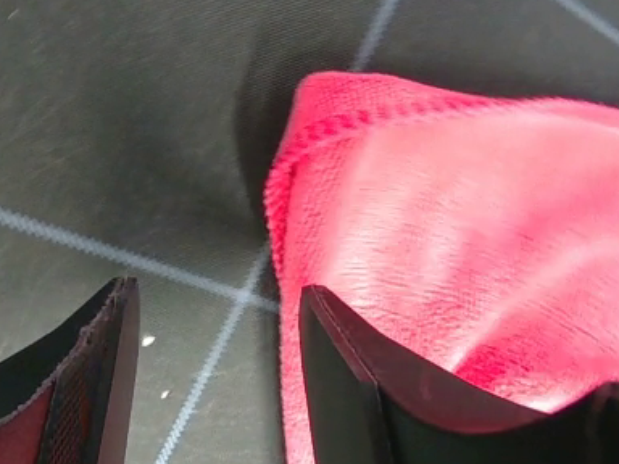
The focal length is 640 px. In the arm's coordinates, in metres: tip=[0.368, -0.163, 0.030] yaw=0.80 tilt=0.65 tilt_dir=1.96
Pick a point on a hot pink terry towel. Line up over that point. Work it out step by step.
Hot pink terry towel: pixel (547, 245)
Going straight down, the gripper lands at: (199, 272)
Error right in the picture ≈ 0.094 m
Error up in the picture ≈ 0.005 m
Picture right, in the arm's axes = (cos(yaw), sin(yaw)) = (cos(0.80), sin(0.80)) = (0.697, 0.717)
Picture up, in the arm's axes = (-sin(yaw), cos(yaw)) = (-0.717, 0.697)
Move = error right × picture right + error up × picture up = 0.094 × (0.697, 0.717) + 0.005 × (-0.717, 0.697) = (0.062, 0.071) m
Goal = tip + move = (0.368, -0.163) + (0.062, 0.071) = (0.430, -0.092) m
Length of the move = √(0.062² + 0.071²) = 0.094 m
Lined up to begin with (within 0.02 m)? 0.094 ≥ 0.02, so no
